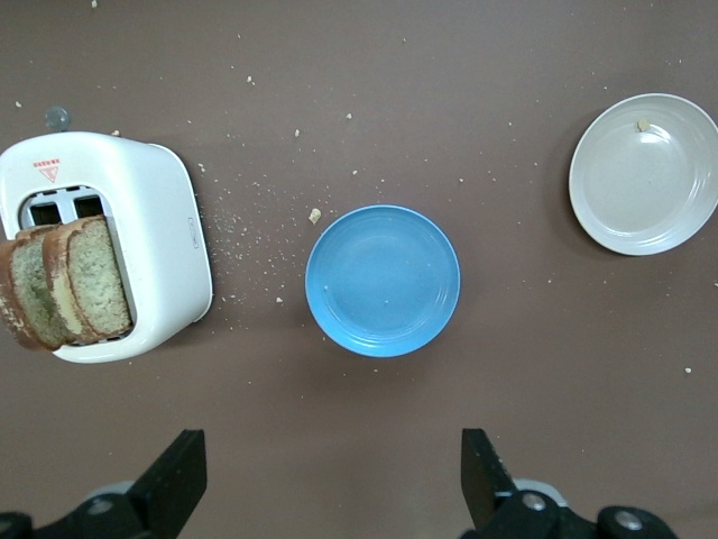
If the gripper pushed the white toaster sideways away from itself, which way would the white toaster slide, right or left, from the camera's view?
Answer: Left.
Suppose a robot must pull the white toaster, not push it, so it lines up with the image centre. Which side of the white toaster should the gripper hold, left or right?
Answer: Right.
